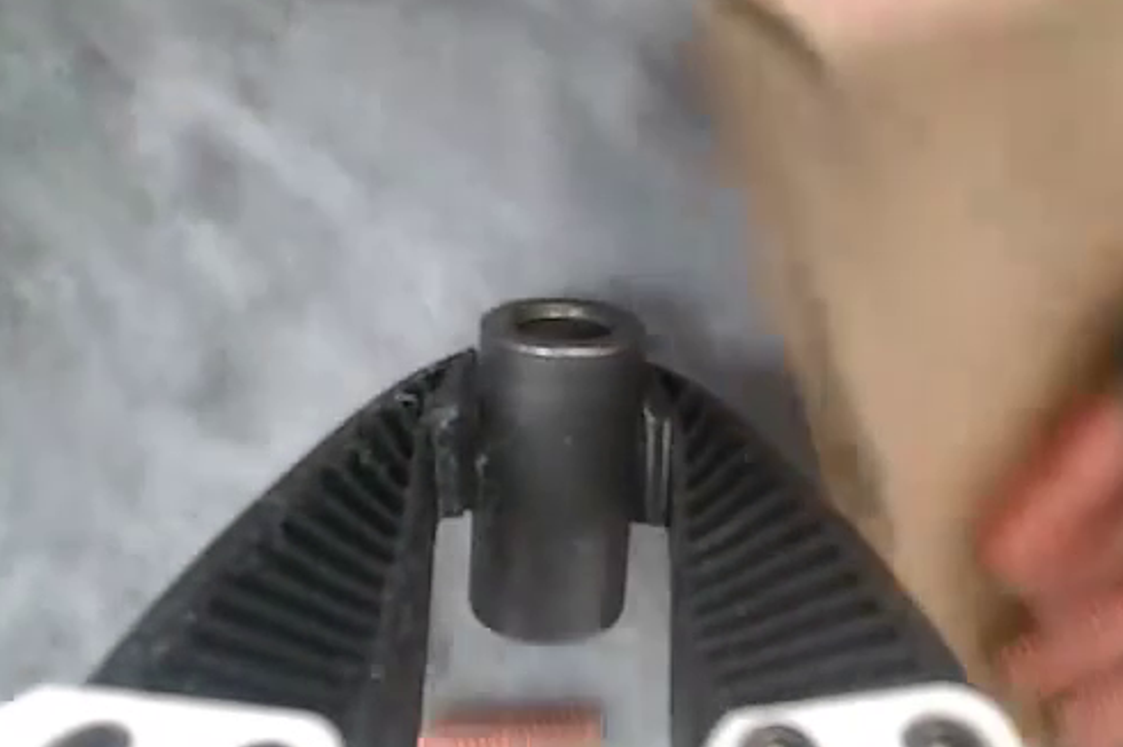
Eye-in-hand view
[request] How long is the dark sleeve in actual size?
A: 0.078 m B: 0.040 m
[reply] B
[request] Judging from the image, how far is the dark sleeve at (551, 480) from the box at (966, 227)?
A: 0.147 m B: 0.031 m C: 0.015 m D: 0.068 m
[reply] D
[request] I need to know which of the dark sleeve and the box is farther from the camera.
A: the box B: the dark sleeve
[reply] A
[request] I need the width of the dark sleeve.
[reply] 0.018 m
